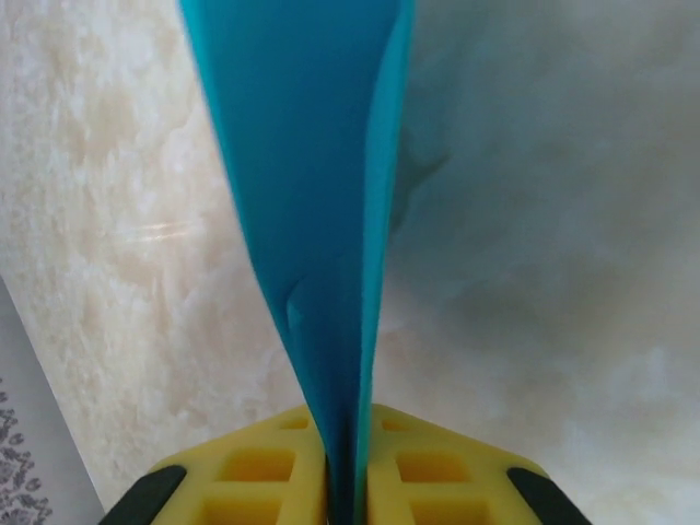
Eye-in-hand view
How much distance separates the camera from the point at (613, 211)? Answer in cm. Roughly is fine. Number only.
10
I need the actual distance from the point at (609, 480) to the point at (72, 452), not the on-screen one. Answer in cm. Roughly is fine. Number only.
59
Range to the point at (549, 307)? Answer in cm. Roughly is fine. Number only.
12
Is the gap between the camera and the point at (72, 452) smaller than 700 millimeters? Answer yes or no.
yes
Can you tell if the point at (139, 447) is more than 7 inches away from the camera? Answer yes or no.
yes
